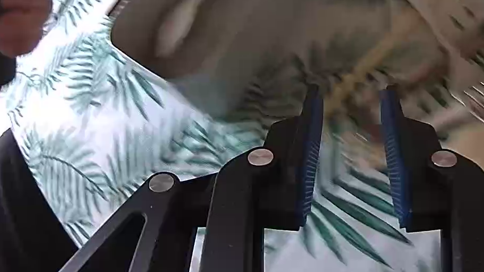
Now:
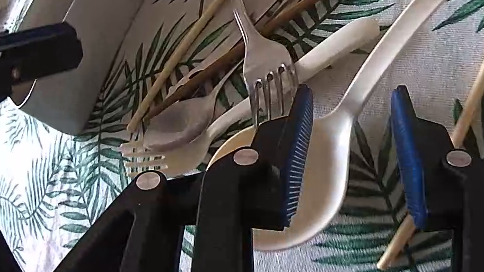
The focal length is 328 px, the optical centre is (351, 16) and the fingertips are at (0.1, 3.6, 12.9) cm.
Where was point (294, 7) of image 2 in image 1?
[479, 43]
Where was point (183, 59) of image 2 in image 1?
[375, 65]
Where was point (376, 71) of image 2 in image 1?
out of view
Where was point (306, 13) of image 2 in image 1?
out of view
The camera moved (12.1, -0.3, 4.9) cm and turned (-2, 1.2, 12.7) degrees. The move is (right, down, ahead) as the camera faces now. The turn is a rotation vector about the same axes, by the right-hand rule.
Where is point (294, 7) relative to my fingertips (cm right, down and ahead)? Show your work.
In image 1: (479, 43)
Lens distortion: small
Corrected for the turn = (479, 43) rotated by (2, -1.2, -12.7) degrees = (473, 4)
Shift in x = 473 - 294 = 179 px
Pixels from centre = 473 - 351 = 122 px
Depth = (focal length · move right - pixels from centre · move ahead) / shift = (328 · 12.1 - 122 · 4.9) / 179 = (3968.8 - 597.8) / 179 = 3371 / 179 = 18.8 cm
Right of the camera = (x - centre x) · depth / focal length = (294 - 351) · 18.8 / 328 = -3.3 cm
Down from the camera = (y - centre y) · depth / focal length = (7 - 16) · 18.8 / 328 = -0.5 cm
From the fingertips = (right, down, depth) - fingertips = (-3.3, -0.5, 18.8) - (0.1, 3.6, 12.9) = (-3.4, -4.1, 5.9) cm
Is that point where the fingertips would close? no
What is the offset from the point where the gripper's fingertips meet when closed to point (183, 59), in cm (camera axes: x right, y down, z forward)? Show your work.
In image 1: (375, 65)
Lens distortion: too large to triangulate
Depth by eye ≈ 18.0 cm
Right of the camera ≈ -10.3 cm
Down from the camera ≈ 2.7 cm
From the fingertips = (right, down, depth) - fingertips = (-10.3, 2.7, 18.0) - (0.1, 3.6, 12.9) = (-10.4, -0.9, 5.1) cm
Is that point where the fingertips would close? no
